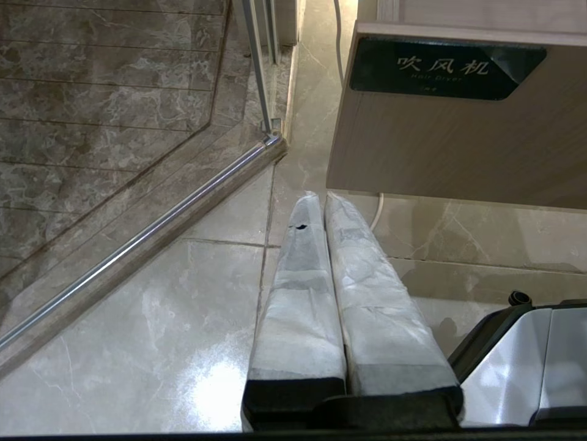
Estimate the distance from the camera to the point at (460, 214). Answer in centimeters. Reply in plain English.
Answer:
The image puts the point at (460, 214) at a depth of 65.3 centimetres.
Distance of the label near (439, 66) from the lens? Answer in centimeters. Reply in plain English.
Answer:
Looking through the camera, the label near (439, 66) is about 22.3 centimetres away.
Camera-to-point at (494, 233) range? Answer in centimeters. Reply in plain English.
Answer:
The depth of the point at (494, 233) is 64.5 centimetres.
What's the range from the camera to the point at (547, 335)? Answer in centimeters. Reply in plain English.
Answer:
Looking through the camera, the point at (547, 335) is about 37.2 centimetres away.
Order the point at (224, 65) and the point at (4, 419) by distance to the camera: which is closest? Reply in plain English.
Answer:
From the camera's viewpoint, the closer of the point at (224, 65) and the point at (4, 419) is the point at (4, 419).
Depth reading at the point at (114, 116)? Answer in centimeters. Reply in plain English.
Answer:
Judging by eye, the point at (114, 116) is 68.0 centimetres from the camera.
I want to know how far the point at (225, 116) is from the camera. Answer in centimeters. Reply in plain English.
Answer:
Judging by eye, the point at (225, 116) is 68.6 centimetres from the camera.
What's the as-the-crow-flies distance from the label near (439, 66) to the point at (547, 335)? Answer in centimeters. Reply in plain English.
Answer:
The segment joining the label near (439, 66) and the point at (547, 335) has a length of 29.0 centimetres.
